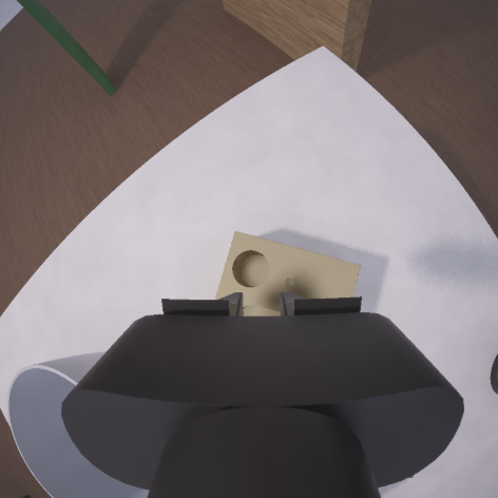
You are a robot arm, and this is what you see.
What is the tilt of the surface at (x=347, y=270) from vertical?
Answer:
90°
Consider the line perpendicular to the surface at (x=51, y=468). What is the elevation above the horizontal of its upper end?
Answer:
1°
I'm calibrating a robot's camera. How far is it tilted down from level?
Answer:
78°
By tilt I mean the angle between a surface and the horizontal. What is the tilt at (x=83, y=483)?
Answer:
88°
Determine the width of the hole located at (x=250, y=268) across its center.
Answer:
38 millimeters
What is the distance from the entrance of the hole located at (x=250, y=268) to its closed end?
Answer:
44 millimeters
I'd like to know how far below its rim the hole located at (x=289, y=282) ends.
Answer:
4 millimeters
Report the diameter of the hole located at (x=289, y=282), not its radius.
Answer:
9 millimeters
